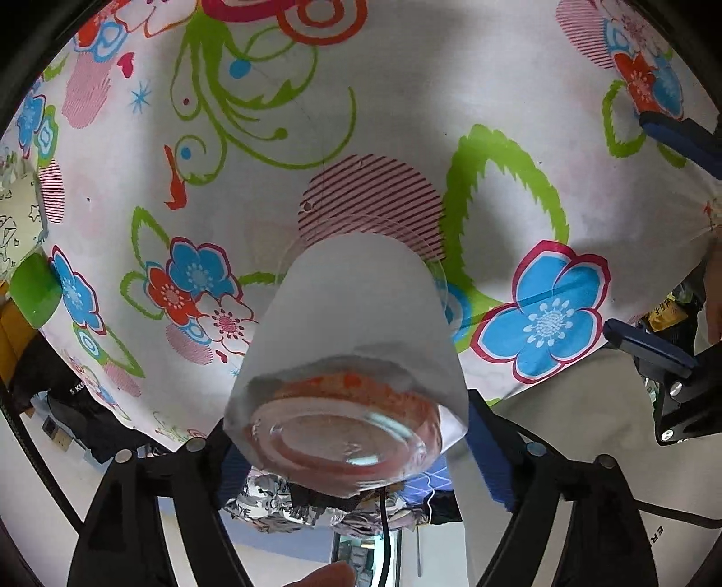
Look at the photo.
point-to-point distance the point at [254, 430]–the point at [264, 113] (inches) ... 4.0
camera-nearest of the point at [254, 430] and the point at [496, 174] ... point at [254, 430]
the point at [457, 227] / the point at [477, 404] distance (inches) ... 2.7
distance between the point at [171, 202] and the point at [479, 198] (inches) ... 5.2
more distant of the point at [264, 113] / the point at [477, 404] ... point at [477, 404]
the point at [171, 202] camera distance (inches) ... 3.8
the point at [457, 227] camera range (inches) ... 3.9
